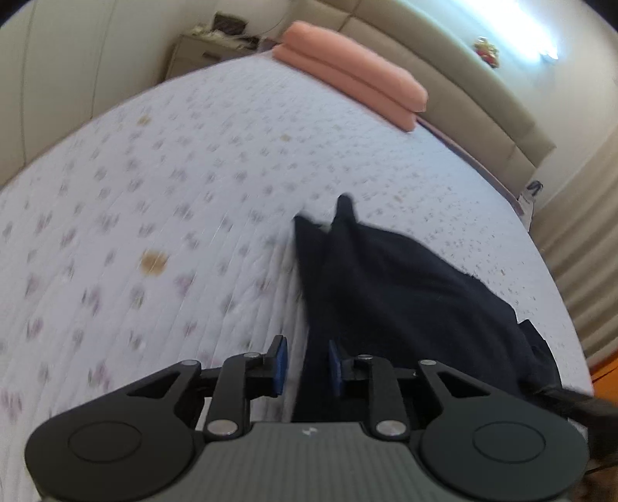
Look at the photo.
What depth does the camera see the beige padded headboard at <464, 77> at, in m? 1.209
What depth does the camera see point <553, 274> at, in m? 1.528
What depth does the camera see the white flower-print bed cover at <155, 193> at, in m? 0.213
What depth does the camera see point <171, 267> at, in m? 0.187
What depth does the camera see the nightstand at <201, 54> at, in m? 1.112
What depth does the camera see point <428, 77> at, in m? 1.229
